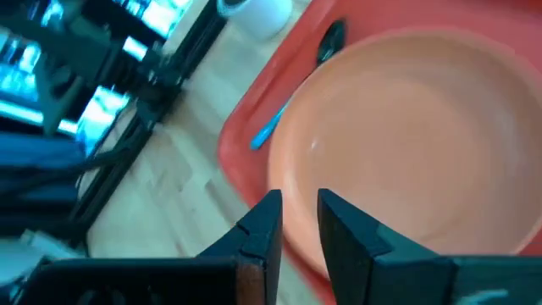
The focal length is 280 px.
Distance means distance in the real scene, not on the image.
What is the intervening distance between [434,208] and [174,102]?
0.496 m

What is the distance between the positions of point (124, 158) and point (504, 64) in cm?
62.3

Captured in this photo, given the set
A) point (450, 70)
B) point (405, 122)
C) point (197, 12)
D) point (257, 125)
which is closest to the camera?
point (450, 70)

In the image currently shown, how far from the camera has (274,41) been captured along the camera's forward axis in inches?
17.47

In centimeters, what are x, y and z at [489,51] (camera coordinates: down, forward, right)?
(-8.4, 22.7, 17.7)

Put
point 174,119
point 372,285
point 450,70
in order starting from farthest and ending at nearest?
1. point 174,119
2. point 450,70
3. point 372,285

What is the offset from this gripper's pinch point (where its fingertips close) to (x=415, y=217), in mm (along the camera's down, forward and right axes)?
(42, 148, 120)

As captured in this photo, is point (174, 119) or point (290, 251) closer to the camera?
point (290, 251)

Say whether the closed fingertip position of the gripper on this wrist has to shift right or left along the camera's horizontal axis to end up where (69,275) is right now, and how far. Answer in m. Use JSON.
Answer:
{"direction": "left", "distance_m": 0.037}

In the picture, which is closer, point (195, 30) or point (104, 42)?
point (104, 42)

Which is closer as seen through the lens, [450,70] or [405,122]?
[450,70]

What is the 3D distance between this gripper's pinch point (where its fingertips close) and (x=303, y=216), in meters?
0.203

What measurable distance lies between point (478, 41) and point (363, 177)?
6.19 inches

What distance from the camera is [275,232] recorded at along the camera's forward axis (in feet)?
0.239

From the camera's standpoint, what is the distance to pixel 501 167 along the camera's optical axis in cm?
23.1

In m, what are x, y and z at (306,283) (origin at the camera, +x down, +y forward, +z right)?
(0.143, 0.299, 0.032)

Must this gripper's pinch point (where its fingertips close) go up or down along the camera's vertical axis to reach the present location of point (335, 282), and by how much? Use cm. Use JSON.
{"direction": "down", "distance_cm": 2.2}

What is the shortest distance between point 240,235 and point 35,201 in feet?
2.392

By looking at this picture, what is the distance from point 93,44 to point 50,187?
15.27 inches

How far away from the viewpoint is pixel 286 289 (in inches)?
12.20

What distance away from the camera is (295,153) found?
34.1 cm

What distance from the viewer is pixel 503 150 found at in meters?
0.233

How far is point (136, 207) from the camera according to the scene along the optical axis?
20.88 inches

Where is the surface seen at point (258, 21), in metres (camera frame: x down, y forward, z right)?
(-0.201, 0.421, -0.027)

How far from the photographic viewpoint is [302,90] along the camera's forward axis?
0.338 m

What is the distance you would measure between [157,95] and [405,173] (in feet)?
1.527

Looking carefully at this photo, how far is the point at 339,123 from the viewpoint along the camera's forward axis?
33.0 centimetres
